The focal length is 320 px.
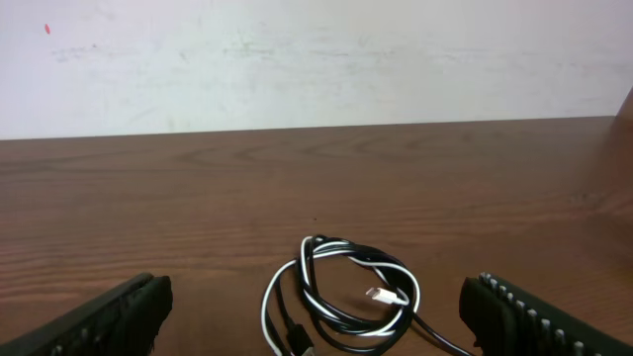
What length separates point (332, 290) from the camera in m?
0.302

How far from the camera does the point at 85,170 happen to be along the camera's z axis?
17.32 inches

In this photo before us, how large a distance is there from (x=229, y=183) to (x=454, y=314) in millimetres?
310

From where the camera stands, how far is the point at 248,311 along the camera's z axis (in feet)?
0.904

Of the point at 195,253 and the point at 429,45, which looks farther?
the point at 429,45

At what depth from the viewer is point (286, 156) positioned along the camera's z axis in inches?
20.29

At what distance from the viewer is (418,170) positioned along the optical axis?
0.512 m

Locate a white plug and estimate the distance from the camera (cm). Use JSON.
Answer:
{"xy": [387, 295], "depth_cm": 29.0}

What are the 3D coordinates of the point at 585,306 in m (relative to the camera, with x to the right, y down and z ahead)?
(0.257, 0.123, 0.307)

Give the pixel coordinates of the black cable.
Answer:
[342,320]

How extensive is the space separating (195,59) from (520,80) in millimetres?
671

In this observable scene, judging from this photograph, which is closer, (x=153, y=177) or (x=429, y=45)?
(x=153, y=177)

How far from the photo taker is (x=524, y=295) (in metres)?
0.076

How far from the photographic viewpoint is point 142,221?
1.191ft

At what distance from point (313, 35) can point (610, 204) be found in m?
0.525

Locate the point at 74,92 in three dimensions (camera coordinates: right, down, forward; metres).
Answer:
(-0.366, -0.129, 0.477)

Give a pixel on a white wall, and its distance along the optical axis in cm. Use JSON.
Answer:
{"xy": [316, 59], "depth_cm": 55.5}

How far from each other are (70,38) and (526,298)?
0.585m

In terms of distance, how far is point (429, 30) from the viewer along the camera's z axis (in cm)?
58.8

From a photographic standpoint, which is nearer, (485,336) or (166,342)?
(485,336)
